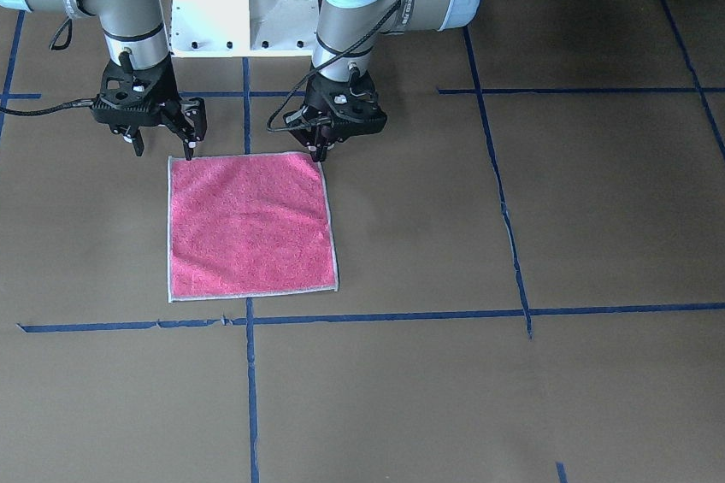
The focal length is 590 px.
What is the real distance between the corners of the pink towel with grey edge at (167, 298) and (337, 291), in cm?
24.3
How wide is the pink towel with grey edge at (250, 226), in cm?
25.0
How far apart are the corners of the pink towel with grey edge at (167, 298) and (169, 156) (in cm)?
23.7
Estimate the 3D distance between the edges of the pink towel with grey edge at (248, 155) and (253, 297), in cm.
23.6
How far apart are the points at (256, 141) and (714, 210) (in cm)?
73.8
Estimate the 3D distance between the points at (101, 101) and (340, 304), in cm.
42.1
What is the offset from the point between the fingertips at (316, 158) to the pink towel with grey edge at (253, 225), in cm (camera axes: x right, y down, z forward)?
-9.8, 10.9, -5.2
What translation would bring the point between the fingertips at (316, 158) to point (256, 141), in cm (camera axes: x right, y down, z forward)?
-9.7, -3.1, 1.8
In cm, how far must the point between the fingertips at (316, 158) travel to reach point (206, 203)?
19.1
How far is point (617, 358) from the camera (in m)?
0.838
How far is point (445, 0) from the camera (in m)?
0.707
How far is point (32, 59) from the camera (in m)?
1.006
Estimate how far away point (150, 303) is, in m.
0.843
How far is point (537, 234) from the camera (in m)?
0.914
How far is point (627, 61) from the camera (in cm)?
106.5
